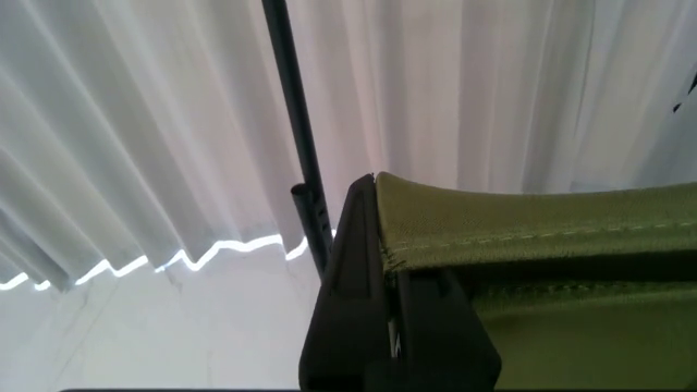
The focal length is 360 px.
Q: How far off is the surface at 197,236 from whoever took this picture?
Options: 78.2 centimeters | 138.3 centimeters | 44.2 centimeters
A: 138.3 centimeters
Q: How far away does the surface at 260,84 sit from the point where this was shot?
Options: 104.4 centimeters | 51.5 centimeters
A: 104.4 centimeters
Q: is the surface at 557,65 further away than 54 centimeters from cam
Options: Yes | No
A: Yes
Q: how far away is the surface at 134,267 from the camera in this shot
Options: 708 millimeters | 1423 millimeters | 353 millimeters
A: 1423 millimeters
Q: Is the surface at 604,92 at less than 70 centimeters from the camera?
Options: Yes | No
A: No
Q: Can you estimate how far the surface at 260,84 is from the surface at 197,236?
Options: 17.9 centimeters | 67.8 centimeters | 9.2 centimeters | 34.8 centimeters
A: 67.8 centimeters
